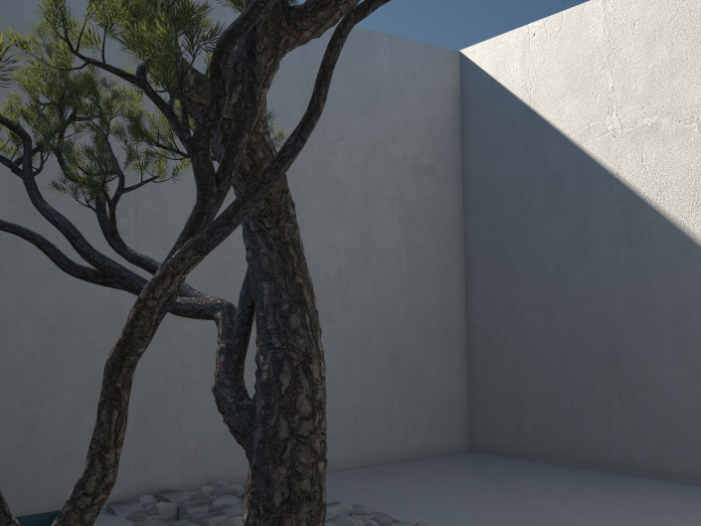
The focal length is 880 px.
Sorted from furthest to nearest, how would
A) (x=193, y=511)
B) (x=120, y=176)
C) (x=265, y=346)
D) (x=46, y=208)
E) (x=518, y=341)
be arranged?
1. (x=518, y=341)
2. (x=193, y=511)
3. (x=120, y=176)
4. (x=46, y=208)
5. (x=265, y=346)

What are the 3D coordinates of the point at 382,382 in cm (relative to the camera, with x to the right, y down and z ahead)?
(20, 75, 552)

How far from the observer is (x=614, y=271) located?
4945mm

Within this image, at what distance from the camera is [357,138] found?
18.2 ft

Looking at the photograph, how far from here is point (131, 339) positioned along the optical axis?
1372 mm

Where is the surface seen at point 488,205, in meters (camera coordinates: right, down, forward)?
(0.92, -0.38, 5.81)

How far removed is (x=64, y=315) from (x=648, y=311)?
3.07m

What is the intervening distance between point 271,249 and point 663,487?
3.33 metres

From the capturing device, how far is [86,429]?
446cm

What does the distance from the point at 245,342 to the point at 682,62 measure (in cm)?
363

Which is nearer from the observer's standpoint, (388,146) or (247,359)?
(247,359)

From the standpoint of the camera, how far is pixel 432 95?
5924 mm

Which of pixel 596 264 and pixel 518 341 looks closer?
pixel 596 264

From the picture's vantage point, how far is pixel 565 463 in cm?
521

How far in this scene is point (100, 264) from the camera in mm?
2029

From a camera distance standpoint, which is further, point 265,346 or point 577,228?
point 577,228

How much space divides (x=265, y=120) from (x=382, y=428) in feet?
12.9

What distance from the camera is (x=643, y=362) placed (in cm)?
476

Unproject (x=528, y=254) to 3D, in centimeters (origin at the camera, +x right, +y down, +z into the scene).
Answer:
(113, -6, 550)

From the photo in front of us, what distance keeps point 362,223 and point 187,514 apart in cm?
217

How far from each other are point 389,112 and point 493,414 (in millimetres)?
2082

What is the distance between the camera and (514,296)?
5.59m

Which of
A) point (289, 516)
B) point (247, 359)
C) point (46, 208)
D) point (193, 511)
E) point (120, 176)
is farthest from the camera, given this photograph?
point (247, 359)
